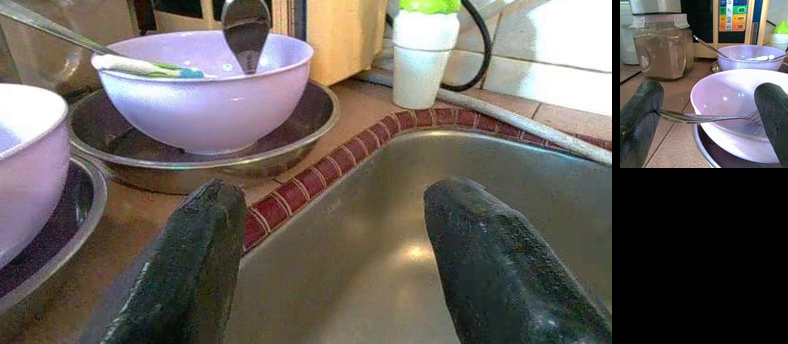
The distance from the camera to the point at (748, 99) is twenty-one centimetres.
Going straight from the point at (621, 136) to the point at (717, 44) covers thirty-eight centimetres.
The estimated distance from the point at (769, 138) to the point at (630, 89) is thirty-one centimetres.
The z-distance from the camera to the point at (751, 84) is twenty-one centimetres.
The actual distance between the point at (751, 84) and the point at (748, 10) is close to twenty-three centimetres.
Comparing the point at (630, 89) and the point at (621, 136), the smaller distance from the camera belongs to the point at (621, 136).
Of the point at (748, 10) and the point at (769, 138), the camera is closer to the point at (769, 138).
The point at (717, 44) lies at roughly forty centimetres from the camera.
